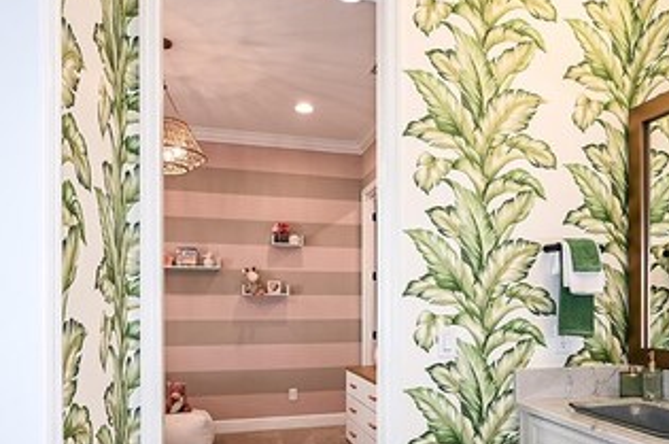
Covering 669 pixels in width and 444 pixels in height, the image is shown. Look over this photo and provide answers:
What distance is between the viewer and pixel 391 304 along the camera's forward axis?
6.37 feet

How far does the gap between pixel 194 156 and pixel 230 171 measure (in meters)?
1.56

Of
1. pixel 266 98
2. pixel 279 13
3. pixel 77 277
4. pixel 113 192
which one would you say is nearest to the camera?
pixel 77 277

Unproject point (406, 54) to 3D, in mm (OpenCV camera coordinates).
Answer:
(295, -618, 2075)

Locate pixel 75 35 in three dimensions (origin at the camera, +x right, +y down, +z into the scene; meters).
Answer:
(-0.58, -0.41, 1.34)

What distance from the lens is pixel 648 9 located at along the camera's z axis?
2.25 m

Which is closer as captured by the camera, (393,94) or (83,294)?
(83,294)

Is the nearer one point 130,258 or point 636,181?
point 130,258

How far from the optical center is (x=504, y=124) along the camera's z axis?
212cm

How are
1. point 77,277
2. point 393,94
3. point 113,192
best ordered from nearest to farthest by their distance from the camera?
1. point 77,277
2. point 113,192
3. point 393,94

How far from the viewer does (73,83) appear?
4.24 ft

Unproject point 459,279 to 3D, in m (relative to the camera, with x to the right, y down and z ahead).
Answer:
(0.51, 0.24, 2.00)

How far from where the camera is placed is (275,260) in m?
5.30

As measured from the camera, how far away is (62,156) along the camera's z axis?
1.15 m

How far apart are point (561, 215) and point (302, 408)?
12.5ft

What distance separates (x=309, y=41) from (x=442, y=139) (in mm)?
1740

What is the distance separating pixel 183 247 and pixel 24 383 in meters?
4.23

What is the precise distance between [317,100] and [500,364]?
3.02 metres

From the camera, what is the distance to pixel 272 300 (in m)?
5.24

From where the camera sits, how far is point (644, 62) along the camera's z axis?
2.22 metres

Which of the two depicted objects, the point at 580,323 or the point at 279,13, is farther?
the point at 279,13

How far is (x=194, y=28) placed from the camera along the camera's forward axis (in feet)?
11.2

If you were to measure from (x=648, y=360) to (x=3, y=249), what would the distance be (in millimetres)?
2208
